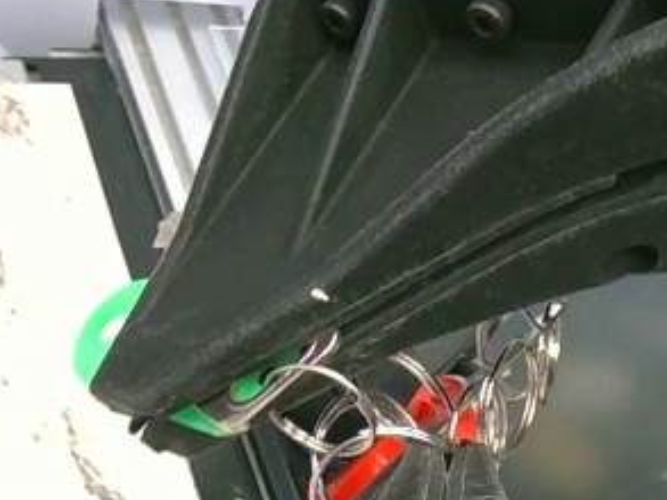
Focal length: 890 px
[request] Estimate how far pixel x=246, y=167 lies from pixel x=358, y=351 in the physical scene.
[A] 1.4 inches [B] 3.2 inches
[reply] [A] 1.4 inches
[request] distance from pixel x=149, y=494 to pixel x=10, y=235?
[A] 27.5 inches [B] 13.0 inches [C] 58.0 inches [D] 6.2 inches
[reply] [D] 6.2 inches
[request] What depth does the camera see pixel x=344, y=362 at?
[A] 5.2 inches [B] 7.4 inches
[reply] [A] 5.2 inches
